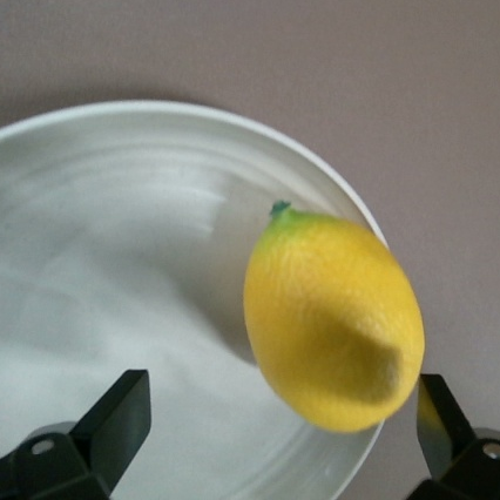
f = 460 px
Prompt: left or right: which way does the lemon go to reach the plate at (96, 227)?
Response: left

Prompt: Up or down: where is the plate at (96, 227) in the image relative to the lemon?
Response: up

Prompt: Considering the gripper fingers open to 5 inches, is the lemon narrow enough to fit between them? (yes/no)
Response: yes

